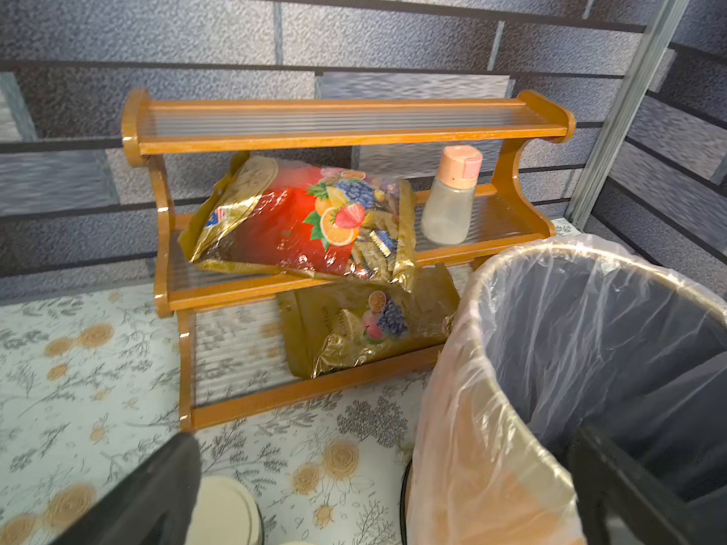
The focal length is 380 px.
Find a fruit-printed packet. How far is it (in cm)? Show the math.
Pixel: (293, 216)
Edge pixels: (200, 209), (413, 229)
Apparent size = √((413 - 200)² + (229 - 209)²) = 214 px
Real size ≈ 23.7 cm
Distance = focal length × real size / apparent size = 380 × 23.7 / 214 = 42.1 cm
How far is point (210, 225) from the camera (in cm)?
39.8
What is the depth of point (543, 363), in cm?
36.2
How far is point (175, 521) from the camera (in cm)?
8.1
